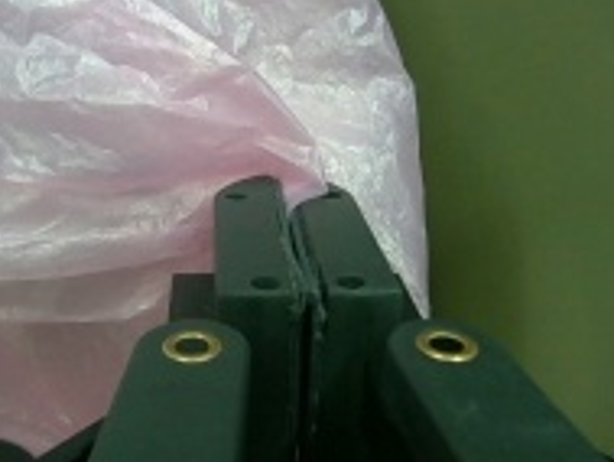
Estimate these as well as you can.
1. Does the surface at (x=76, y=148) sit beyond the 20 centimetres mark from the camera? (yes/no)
no
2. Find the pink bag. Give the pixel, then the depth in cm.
(x=24, y=112), 11.6 centimetres
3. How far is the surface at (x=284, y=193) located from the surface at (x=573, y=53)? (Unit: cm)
approximately 12.8 centimetres
